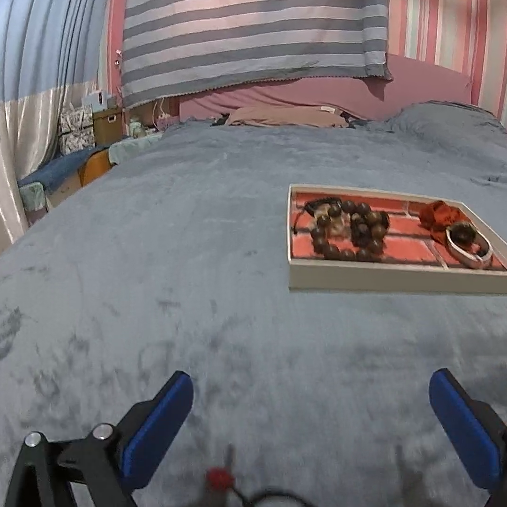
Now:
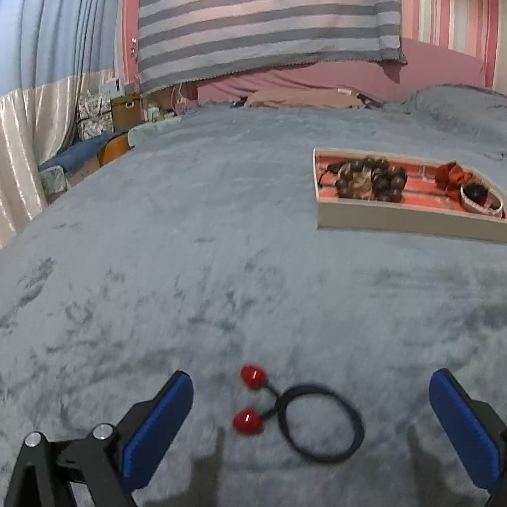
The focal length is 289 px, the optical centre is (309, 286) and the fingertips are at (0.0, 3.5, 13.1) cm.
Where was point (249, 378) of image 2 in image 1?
[214, 482]
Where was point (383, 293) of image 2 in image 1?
[358, 378]
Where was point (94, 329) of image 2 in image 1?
[63, 406]
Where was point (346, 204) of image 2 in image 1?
[320, 265]
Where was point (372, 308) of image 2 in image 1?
[344, 397]
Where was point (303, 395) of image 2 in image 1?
[270, 498]
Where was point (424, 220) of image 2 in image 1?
[405, 279]
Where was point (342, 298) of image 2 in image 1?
[312, 386]
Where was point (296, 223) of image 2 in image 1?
[268, 283]
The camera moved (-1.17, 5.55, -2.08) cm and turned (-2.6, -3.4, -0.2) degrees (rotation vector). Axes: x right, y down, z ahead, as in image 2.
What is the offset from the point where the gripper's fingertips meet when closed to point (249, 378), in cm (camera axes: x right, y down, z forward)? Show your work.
In image 1: (214, 482)
Lens distortion: too large to triangulate
Depth by eye ≈ 16.6 cm
Right of the camera ≈ -3.7 cm
Down from the camera ≈ 5.6 cm
Offset = (right, down, depth) − fingertips = (-3.7, 5.6, 16.6) − (0.0, 3.5, 13.1) = (-3.7, 2.1, 3.5) cm
Would the fingertips close on that exact spot? no
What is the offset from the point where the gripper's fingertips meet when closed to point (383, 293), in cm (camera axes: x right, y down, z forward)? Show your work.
In image 1: (358, 378)
Lens distortion: small
Without the rotation = (358, 378) rotated by (2.6, 3.4, 0.2) degrees = (375, 365)
Parallax in y = 365 − 293 = 72 px
Pixels from centre = 365 − 286 = 79 px
Depth = (focal length × move down − pixels from centre × move ahead) ÷ parallax = (289 × 5.55 − 79 × (-2.08)) ÷ 72 = (1603.95 − (-164.32)) ÷ 72 = 1768.27 ÷ 72 = 24.6 cm
Right of the camera ≈ 6.5 cm
Down from the camera ≈ 0.6 cm
Offset = (right, down, depth) − fingertips = (6.5, 0.6, 24.6) − (0.0, 3.5, 13.1) = (6.5, -2.9, 11.5) cm
Would the fingertips close on that exact spot? no
